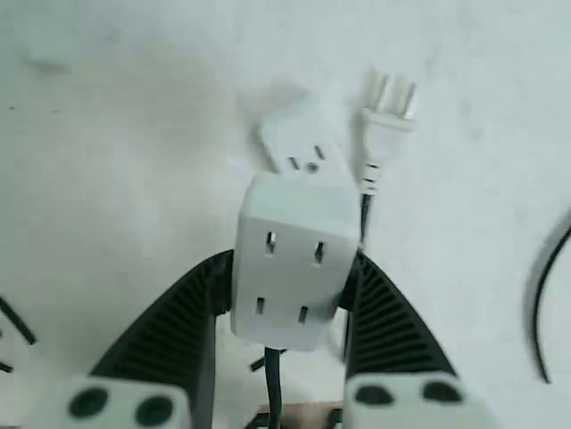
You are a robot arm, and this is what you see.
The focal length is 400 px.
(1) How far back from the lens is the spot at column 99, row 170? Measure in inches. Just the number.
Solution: 8
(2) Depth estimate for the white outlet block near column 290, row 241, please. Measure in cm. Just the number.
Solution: 11
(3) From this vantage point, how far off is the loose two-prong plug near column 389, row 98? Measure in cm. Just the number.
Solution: 18
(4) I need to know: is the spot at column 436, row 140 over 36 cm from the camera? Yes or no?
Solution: no
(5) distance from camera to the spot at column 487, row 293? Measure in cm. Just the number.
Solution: 23
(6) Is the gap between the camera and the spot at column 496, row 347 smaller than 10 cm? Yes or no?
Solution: no
